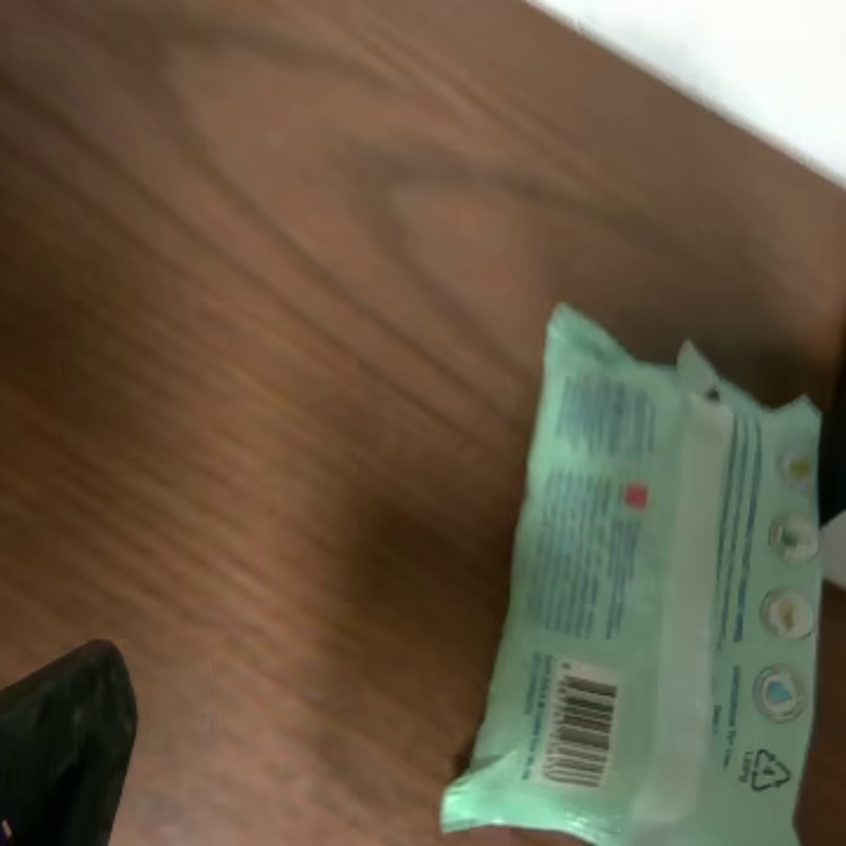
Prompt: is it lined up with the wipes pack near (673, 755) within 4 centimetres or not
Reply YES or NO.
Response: NO

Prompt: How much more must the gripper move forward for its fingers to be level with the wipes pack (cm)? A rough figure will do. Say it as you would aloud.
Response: seven centimetres

